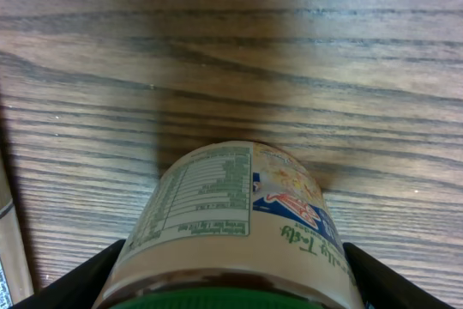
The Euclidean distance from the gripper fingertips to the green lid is four centimetres.
